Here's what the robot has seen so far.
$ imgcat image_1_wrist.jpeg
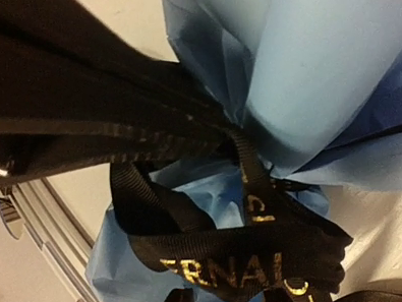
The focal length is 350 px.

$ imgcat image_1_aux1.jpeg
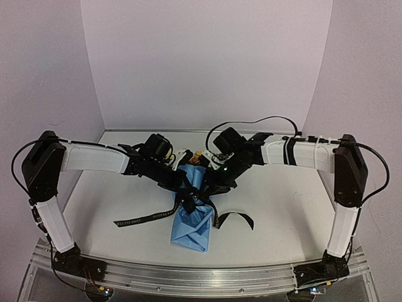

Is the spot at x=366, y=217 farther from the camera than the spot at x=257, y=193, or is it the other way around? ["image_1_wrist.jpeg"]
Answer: the spot at x=366, y=217
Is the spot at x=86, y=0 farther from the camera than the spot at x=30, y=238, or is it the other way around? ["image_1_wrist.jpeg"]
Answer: the spot at x=30, y=238
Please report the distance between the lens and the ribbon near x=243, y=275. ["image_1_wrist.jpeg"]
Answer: 90 millimetres
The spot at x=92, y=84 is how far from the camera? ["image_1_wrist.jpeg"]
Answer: 76 millimetres
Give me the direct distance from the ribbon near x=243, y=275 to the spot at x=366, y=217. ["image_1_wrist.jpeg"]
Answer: 114 millimetres
